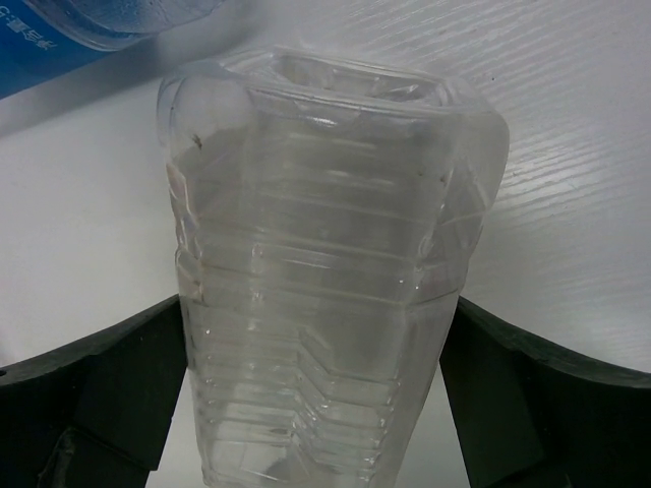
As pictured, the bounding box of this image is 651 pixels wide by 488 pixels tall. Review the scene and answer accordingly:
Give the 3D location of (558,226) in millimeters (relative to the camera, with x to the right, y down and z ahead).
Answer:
(96, -9, 166)

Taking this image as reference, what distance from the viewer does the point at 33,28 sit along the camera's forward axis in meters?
0.105

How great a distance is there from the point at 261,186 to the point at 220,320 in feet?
0.152

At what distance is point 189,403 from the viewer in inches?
10.15

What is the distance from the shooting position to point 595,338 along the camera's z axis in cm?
19.0

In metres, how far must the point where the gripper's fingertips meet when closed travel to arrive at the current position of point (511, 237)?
0.089

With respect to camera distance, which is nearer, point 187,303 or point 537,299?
point 187,303

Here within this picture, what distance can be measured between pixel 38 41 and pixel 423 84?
4.69 inches

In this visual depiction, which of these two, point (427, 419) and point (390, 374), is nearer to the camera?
point (390, 374)

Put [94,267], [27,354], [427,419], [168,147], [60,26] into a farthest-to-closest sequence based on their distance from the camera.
[27,354] → [427,419] → [94,267] → [168,147] → [60,26]

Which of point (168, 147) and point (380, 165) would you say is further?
point (168, 147)

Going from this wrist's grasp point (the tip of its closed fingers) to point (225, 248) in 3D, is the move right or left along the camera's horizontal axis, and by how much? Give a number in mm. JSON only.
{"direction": "left", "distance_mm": 27}

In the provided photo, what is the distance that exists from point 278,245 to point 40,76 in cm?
9.3

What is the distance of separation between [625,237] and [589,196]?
1.00 inches

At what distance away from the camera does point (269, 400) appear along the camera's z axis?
0.142 metres

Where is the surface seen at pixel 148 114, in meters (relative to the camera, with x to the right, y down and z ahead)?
(-0.075, -0.055, 0.166)

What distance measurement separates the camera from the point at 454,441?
0.788ft

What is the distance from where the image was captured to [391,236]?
0.128 m

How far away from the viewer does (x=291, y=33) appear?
144 mm

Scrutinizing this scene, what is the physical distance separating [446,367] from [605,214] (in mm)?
95

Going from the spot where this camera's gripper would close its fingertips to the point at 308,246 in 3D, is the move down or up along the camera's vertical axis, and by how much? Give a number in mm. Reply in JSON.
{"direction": "up", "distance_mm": 19}

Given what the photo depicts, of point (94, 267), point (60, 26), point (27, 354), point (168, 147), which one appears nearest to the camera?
point (60, 26)

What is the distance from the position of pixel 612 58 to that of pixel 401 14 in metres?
0.073

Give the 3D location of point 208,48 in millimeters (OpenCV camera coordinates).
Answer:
(-45, -75, 150)

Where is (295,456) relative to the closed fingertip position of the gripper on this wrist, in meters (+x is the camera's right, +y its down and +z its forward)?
(-0.007, 0.061, 0.002)

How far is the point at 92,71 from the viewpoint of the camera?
16.0 centimetres

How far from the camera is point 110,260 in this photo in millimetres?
208
